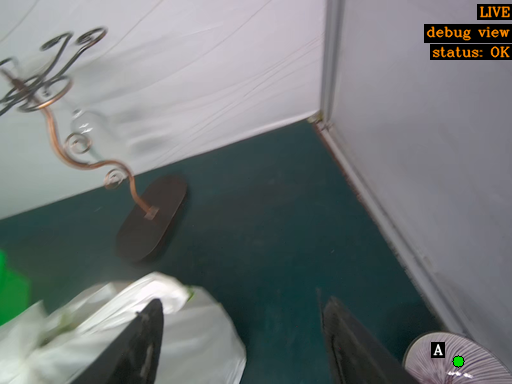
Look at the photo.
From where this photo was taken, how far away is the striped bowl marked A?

~26.1 cm

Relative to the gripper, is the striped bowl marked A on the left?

No

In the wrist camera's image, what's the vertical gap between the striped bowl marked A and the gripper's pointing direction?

20.5 cm down

